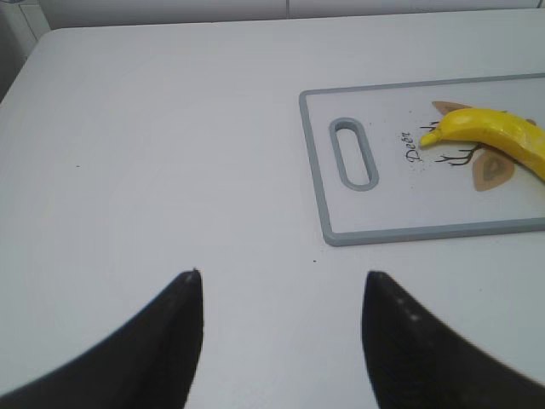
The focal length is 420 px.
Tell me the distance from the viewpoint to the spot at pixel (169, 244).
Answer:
396 mm.
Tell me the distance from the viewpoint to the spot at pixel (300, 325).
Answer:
344 mm.
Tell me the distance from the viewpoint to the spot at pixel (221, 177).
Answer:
448 mm.
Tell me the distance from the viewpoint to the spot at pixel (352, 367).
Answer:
322 mm.
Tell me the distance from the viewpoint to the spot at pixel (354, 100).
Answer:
512 mm.
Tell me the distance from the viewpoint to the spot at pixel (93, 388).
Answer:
64 mm.
